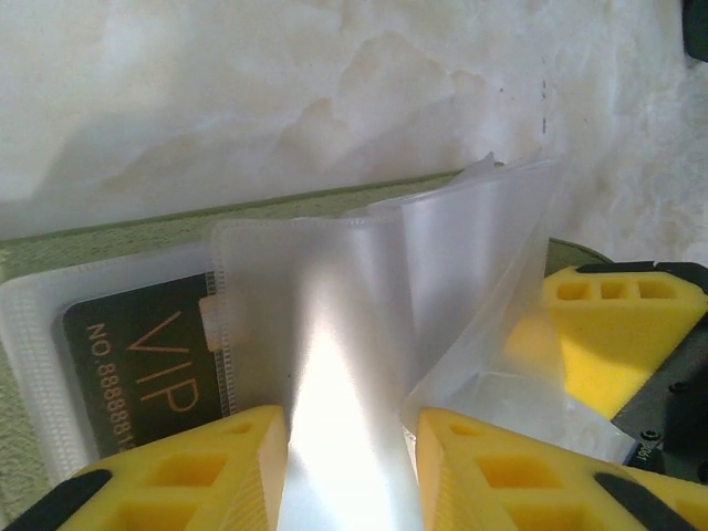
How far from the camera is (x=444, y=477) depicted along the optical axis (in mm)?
69

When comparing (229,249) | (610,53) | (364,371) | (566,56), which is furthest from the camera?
(610,53)

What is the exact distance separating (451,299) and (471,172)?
44 millimetres

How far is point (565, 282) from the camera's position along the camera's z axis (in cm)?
15.1

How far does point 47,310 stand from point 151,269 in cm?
1.8

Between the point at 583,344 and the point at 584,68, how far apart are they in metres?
0.132

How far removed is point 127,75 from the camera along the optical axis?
0.266 ft

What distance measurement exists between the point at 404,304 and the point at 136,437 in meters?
0.075

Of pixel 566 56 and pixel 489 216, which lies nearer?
pixel 489 216

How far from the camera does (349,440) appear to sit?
11.5cm

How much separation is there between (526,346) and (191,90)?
0.441 ft

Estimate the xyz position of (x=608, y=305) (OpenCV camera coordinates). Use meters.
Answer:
(0.083, 0.012, 0.137)

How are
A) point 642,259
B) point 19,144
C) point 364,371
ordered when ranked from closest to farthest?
point 19,144
point 364,371
point 642,259

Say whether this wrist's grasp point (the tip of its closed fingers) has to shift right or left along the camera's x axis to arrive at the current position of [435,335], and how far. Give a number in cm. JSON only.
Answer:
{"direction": "right", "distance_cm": 2.7}

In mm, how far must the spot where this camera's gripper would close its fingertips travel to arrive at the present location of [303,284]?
34

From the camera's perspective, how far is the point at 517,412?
16.8 cm

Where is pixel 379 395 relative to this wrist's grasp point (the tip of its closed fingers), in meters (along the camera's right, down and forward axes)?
(0.008, 0.001, 0.026)

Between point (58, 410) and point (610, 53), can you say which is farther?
point (610, 53)

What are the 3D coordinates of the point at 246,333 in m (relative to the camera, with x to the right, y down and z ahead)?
(-0.022, 0.014, 0.095)

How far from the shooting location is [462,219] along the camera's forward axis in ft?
0.463

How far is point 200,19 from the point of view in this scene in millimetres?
89

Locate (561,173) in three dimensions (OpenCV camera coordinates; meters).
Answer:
(0.094, -0.042, 0.188)

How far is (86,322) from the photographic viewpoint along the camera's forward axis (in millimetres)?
76

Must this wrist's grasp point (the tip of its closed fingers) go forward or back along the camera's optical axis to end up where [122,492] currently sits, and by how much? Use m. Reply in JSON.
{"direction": "back", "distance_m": 0.036}

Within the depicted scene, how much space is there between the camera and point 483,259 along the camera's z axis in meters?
0.150

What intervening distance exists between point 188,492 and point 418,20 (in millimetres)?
132

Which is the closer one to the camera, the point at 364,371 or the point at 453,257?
the point at 364,371
